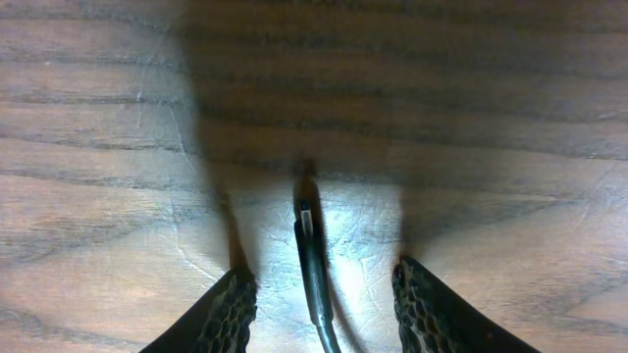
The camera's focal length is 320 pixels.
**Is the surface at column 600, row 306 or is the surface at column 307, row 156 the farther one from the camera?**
surface at column 600, row 306

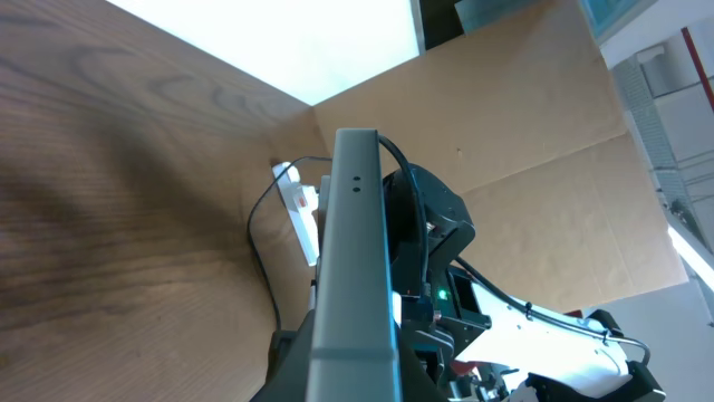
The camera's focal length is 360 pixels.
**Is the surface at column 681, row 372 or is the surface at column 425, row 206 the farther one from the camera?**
surface at column 681, row 372

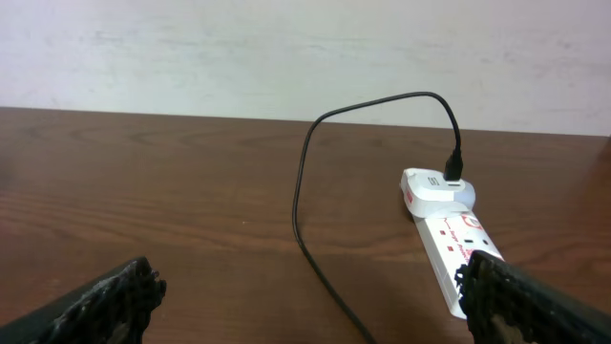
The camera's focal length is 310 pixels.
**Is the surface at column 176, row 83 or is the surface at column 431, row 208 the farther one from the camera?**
surface at column 176, row 83

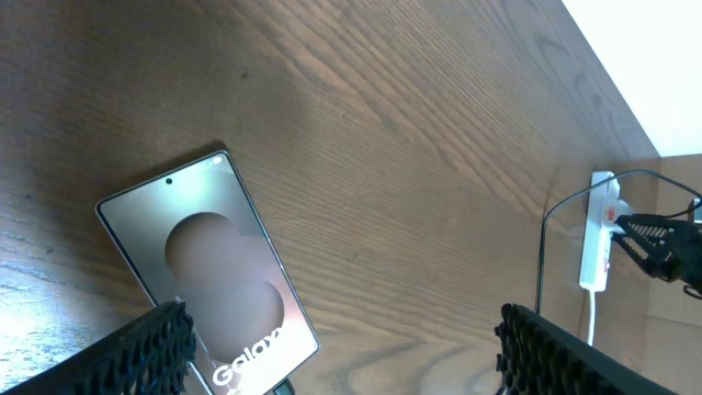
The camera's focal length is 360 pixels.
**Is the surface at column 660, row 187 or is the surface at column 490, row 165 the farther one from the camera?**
surface at column 660, row 187

